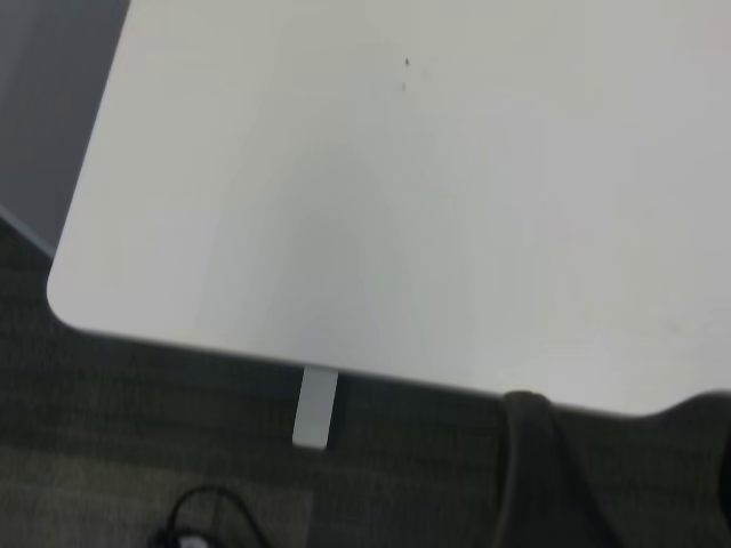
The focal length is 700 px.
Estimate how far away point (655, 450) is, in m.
1.209
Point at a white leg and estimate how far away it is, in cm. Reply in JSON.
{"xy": [311, 433], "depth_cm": 122.8}
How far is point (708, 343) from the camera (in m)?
0.463
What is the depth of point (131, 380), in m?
1.291
